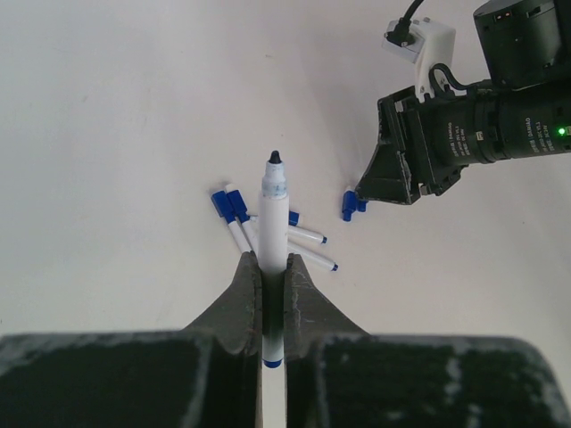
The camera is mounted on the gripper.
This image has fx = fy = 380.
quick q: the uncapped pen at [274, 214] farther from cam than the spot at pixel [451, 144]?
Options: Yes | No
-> No
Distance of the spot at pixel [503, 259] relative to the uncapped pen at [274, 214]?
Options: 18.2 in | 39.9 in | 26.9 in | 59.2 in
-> 18.2 in
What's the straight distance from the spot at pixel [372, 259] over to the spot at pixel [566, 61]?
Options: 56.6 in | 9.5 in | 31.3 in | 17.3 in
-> 9.5 in
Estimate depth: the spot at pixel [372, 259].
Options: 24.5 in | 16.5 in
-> 16.5 in
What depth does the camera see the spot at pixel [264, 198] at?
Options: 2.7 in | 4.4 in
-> 4.4 in
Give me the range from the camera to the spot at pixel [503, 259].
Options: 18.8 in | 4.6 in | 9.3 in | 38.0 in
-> 18.8 in
